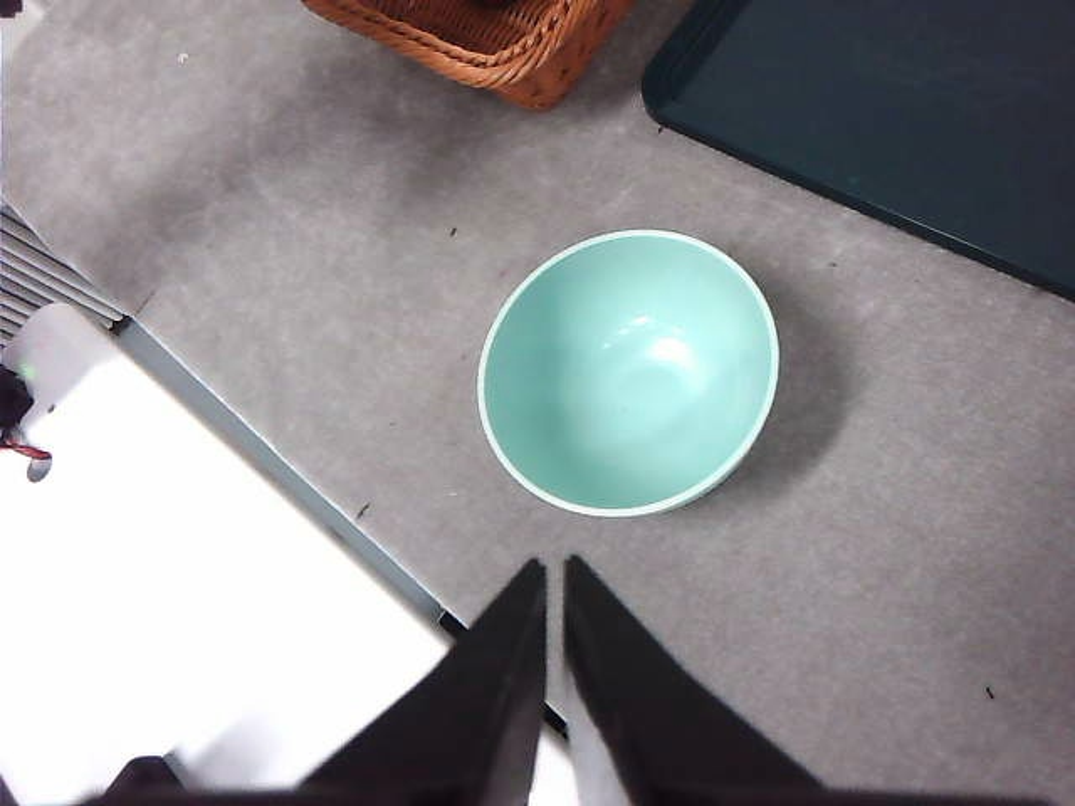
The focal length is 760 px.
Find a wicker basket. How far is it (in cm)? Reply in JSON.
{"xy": [521, 49], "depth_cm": 36.0}
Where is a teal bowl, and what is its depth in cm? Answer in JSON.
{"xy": [629, 365], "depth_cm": 34.4}
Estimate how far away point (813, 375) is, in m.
0.33
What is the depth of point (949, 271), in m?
0.32
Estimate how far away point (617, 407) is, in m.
0.34
